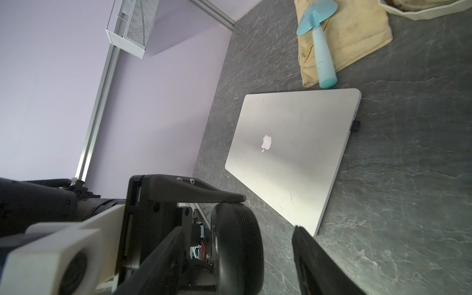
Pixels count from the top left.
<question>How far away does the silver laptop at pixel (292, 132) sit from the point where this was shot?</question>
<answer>30.9 centimeters</answer>
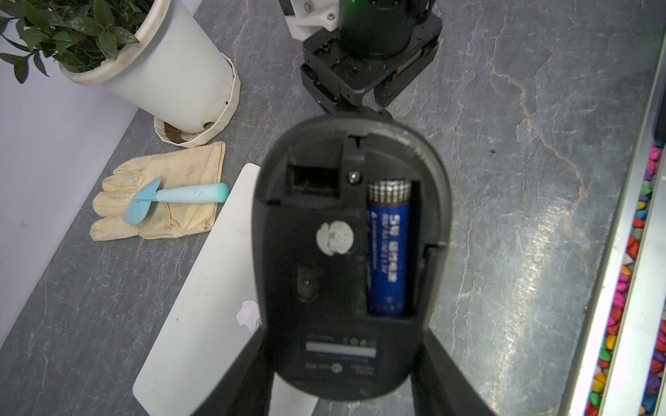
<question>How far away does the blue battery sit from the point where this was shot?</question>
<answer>6.4 centimeters</answer>
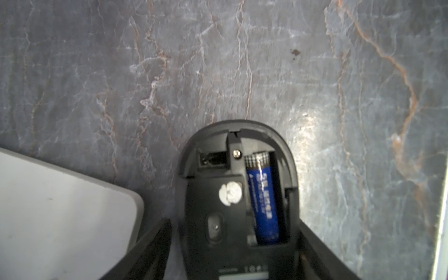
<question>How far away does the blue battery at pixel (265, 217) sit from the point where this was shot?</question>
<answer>7.6 centimeters</answer>
